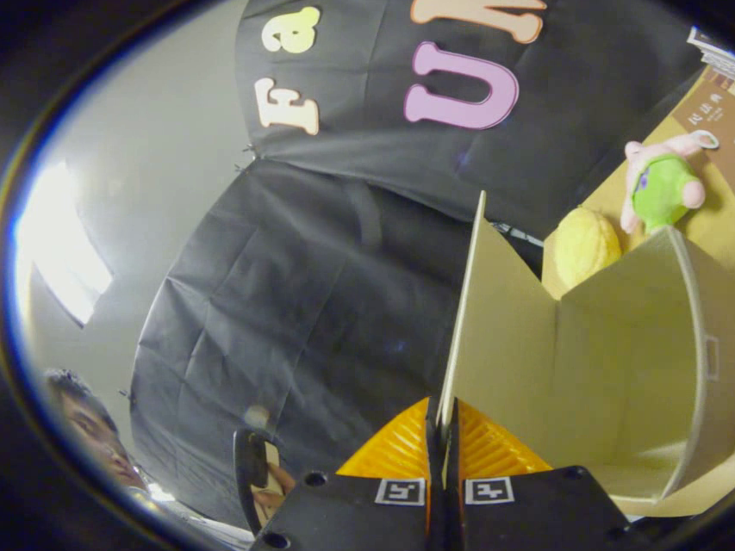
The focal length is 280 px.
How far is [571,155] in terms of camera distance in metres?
0.59

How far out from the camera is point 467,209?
1.04m

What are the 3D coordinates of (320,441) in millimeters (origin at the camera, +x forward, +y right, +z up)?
(706, -181, -552)

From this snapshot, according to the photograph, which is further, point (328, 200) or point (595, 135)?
point (328, 200)

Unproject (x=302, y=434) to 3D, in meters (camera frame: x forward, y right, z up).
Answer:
(0.720, -0.234, -0.534)

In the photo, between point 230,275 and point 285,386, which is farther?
point 230,275

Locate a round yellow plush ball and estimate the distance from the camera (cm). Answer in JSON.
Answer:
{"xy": [583, 247], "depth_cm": 42.8}

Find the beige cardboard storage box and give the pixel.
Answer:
(687, 348)

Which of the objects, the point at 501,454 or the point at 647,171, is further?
the point at 647,171

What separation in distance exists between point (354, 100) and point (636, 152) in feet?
2.91

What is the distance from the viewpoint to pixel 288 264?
3.298ft

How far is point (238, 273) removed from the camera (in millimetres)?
1012

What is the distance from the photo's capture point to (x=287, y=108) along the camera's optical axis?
992 mm

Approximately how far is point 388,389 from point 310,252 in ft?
1.96

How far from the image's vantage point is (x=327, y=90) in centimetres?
82.9

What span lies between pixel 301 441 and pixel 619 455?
81.4cm

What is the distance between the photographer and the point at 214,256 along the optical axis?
106.7cm

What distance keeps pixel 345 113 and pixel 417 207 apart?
530 millimetres

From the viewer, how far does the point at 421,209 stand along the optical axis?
108.7 centimetres
